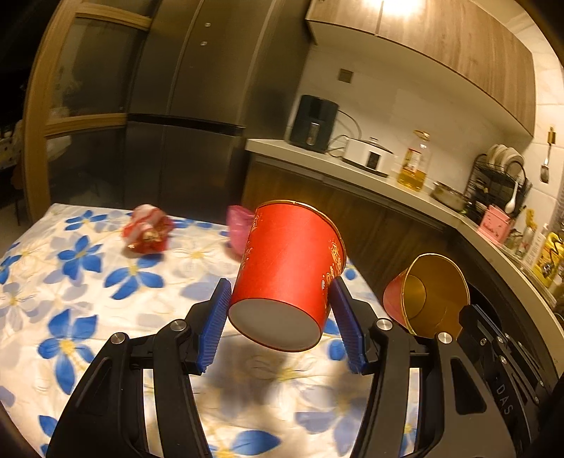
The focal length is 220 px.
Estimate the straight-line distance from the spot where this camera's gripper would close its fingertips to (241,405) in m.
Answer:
0.145

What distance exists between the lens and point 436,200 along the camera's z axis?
3.319 ft

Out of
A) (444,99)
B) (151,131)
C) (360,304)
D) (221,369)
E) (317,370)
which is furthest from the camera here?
(444,99)

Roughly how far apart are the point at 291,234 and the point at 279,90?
107.5 cm

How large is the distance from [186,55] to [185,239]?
834 mm

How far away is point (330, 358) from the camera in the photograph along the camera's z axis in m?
0.235

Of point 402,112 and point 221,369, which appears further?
point 402,112

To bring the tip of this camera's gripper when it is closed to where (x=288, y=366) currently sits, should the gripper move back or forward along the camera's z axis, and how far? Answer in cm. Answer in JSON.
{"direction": "forward", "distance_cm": 8.2}

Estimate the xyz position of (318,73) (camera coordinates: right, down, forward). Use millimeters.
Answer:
(241, -1007, 1122)

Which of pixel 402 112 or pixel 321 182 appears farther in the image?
pixel 402 112

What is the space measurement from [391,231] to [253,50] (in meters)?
0.909

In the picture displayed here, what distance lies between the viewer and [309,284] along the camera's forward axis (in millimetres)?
107

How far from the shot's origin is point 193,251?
13.84 inches

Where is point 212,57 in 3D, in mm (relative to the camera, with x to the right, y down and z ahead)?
(-268, -678, 625)

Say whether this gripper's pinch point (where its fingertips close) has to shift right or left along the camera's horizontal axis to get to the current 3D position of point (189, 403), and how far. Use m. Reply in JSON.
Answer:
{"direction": "left", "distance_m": 0.025}

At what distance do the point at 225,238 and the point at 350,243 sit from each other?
64.5 centimetres

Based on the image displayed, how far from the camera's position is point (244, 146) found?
850mm

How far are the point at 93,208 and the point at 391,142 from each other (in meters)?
1.473

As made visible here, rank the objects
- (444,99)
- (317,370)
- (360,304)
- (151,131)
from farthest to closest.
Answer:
1. (444,99)
2. (151,131)
3. (317,370)
4. (360,304)

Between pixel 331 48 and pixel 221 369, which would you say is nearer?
pixel 221 369

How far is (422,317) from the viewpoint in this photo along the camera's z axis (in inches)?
6.01

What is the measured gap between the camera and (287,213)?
0.145 metres

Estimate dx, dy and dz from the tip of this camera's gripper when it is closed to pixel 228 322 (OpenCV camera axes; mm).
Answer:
(-64, 79, 117)

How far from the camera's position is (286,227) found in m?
0.134

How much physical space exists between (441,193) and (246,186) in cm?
109.8

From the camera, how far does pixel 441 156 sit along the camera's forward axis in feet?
3.572

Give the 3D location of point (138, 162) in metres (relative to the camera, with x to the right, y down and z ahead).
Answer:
(-0.735, -0.351, 0.909)
